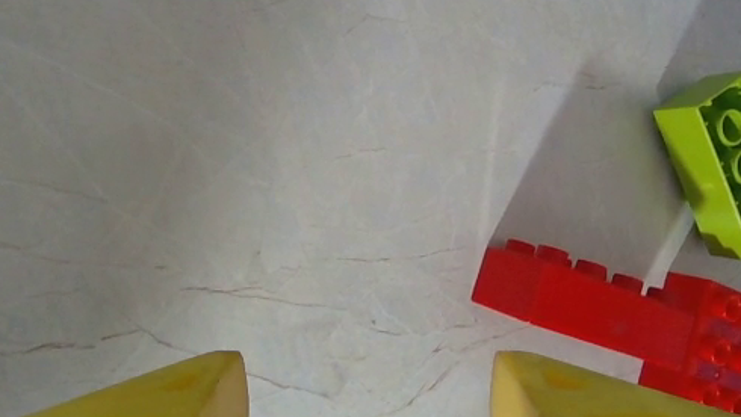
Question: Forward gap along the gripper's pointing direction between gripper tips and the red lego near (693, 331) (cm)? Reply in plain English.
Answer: The forward distance from the fingertips along the approach axis to the red lego near (693, 331) is 9 centimeters.

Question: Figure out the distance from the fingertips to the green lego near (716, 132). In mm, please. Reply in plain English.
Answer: The straight-line distance between the gripper tips and the green lego near (716, 132) is 178 millimeters.

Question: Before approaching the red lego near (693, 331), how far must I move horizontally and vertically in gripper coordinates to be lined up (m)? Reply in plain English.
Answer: The alignment correction needed for the red lego near (693, 331) in the gripper's own frame is 0.12 meters right and 0.08 meters down.

